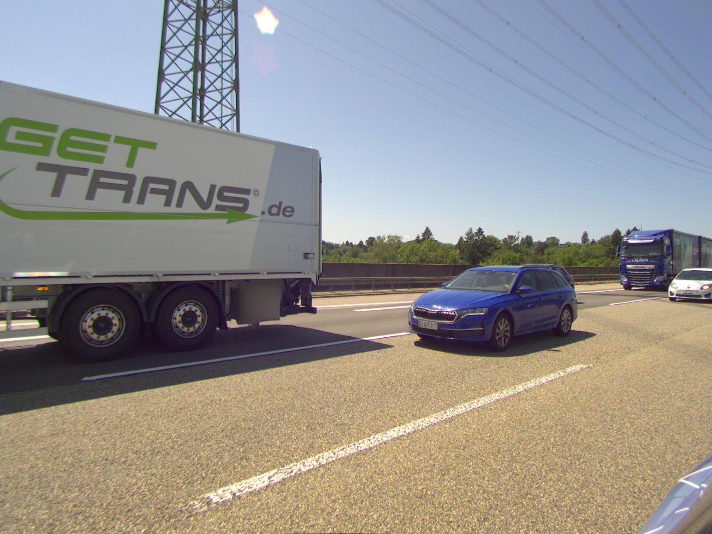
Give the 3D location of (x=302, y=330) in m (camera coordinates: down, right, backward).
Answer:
(1.30, -1.15, -9.36)

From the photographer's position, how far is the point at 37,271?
5900 mm

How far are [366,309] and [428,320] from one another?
5970 mm

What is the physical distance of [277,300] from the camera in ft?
29.4

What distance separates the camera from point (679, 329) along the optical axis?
10.8 metres

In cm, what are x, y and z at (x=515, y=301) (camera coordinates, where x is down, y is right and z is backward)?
(59, 283, -802)

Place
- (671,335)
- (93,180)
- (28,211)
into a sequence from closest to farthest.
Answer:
(28,211) < (93,180) < (671,335)

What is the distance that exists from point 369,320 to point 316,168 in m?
4.26

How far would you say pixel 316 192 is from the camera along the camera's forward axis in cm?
884

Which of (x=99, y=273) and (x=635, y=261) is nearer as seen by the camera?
(x=99, y=273)

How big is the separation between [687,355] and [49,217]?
9967mm

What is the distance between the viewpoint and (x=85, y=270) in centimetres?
604

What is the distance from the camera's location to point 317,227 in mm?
9035

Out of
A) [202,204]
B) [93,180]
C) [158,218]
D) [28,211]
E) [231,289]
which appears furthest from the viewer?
[231,289]

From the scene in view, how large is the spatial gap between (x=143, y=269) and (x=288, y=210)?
2.81m

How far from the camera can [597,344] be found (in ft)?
28.0

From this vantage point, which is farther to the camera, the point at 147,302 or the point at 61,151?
the point at 147,302

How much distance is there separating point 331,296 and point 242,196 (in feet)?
36.5

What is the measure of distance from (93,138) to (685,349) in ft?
33.8

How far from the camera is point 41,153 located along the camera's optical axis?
568 cm

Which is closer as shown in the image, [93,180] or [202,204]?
[93,180]

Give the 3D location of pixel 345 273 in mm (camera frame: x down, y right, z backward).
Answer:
(321, -538, -21346)

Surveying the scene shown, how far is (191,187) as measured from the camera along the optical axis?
708 centimetres
